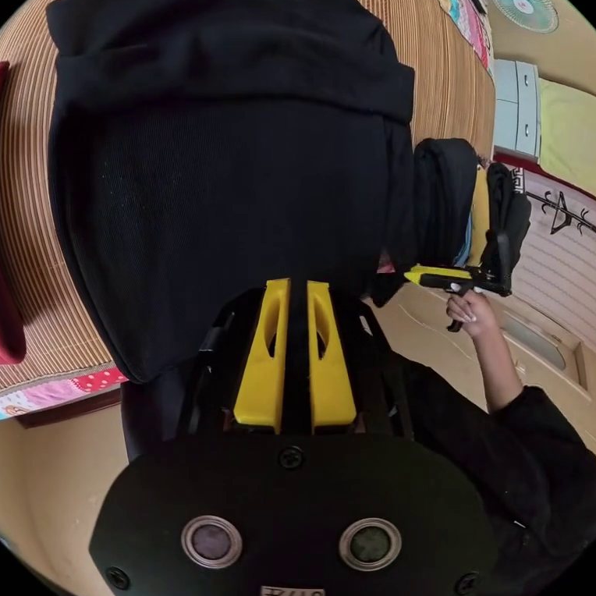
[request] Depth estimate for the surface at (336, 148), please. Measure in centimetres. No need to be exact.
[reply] About 22 cm
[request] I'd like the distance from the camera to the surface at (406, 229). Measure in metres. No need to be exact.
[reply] About 0.36 m
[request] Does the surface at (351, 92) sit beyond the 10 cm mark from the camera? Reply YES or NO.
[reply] YES
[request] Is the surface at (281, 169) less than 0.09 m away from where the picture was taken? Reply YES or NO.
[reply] NO
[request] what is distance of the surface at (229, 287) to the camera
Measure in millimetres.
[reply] About 231 mm
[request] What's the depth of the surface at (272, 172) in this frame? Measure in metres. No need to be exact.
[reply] About 0.20 m
